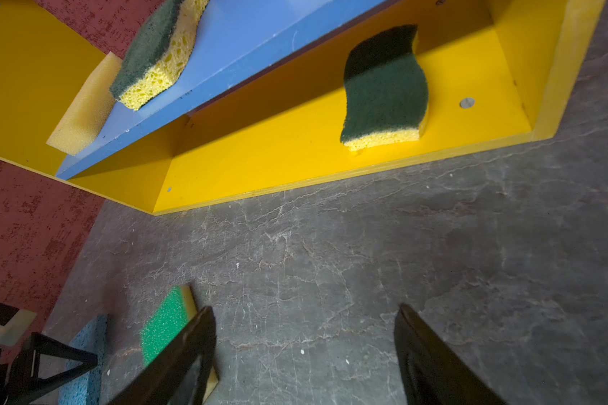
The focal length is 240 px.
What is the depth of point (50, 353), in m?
0.282
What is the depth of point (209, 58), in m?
0.162
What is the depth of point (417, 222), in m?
0.186
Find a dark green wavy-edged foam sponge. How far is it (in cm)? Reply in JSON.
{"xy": [385, 82], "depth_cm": 20.9}
